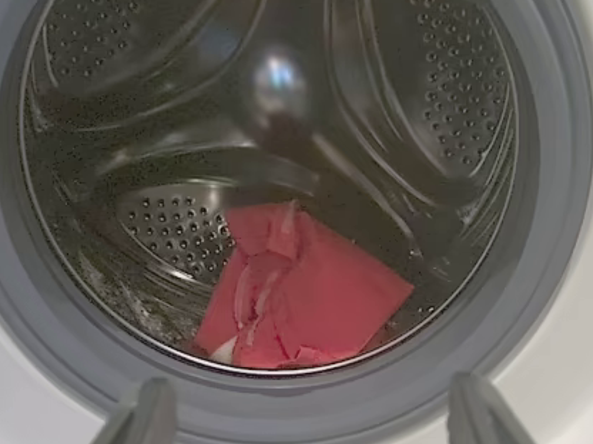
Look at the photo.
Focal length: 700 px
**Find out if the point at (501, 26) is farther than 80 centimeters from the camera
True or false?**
false

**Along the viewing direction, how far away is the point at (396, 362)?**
approx. 43.3 centimeters

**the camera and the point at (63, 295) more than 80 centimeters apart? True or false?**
false

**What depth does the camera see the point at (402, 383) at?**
approx. 41.1 centimeters

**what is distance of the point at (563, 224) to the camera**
approx. 36.2 centimeters

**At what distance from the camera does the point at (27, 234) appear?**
approx. 38.6 centimeters

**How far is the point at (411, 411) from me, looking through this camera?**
approx. 41.1 centimeters

